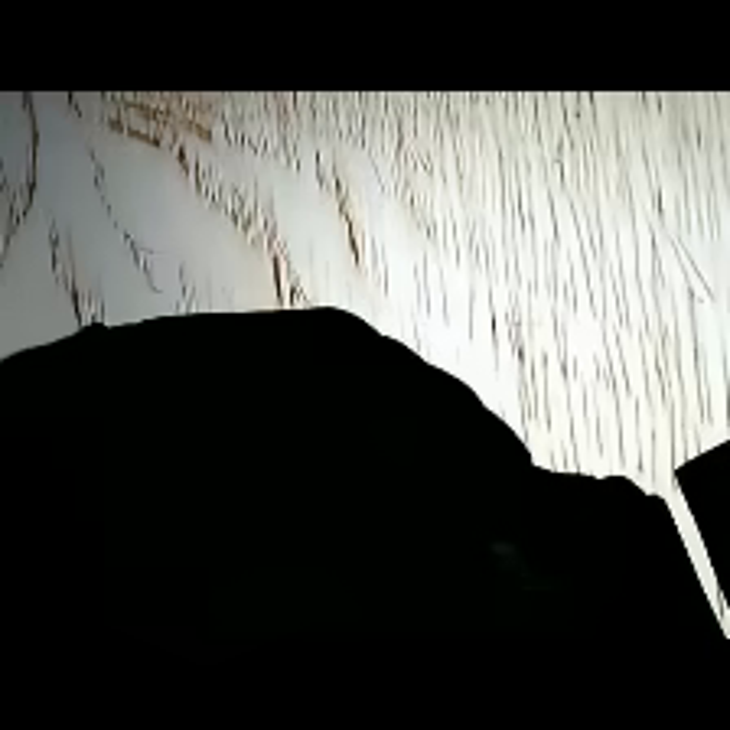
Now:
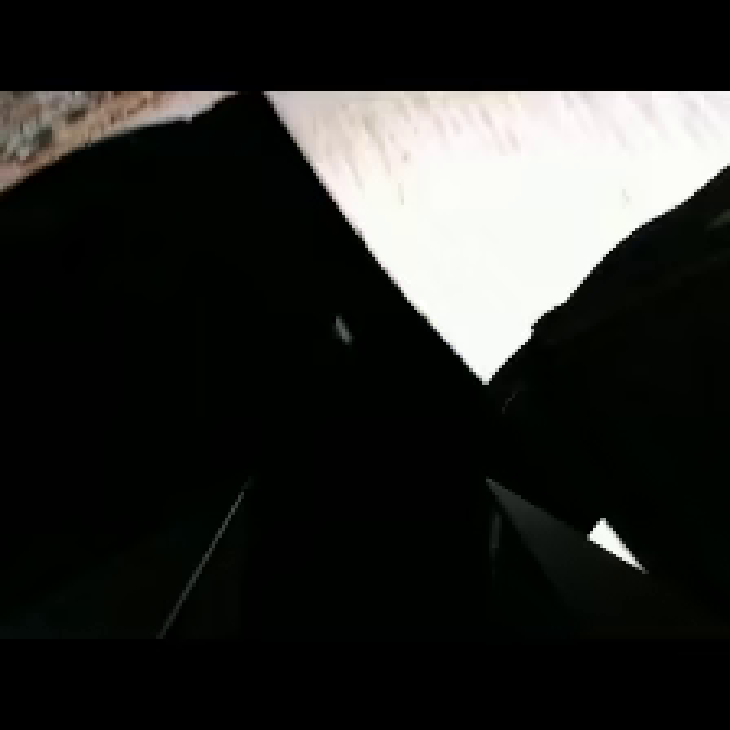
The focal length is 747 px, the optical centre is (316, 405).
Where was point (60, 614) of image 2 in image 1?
on the gripper
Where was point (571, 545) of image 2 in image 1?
on the gripper
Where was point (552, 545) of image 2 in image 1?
on the gripper
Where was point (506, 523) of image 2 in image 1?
on the gripper
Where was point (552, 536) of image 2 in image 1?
on the gripper
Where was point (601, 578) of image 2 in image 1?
on the gripper
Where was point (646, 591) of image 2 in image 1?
on the gripper
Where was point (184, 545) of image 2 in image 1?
on the gripper
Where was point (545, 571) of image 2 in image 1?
on the gripper
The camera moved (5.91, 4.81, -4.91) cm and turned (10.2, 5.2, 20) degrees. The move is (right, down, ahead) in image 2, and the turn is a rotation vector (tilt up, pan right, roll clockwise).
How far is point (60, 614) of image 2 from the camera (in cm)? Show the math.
In image 1: it moves with the camera, so can't triangulate
Depth ≈ 10.5 cm
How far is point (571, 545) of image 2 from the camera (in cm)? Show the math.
In image 1: it moves with the camera, so can't triangulate
Depth ≈ 13.0 cm
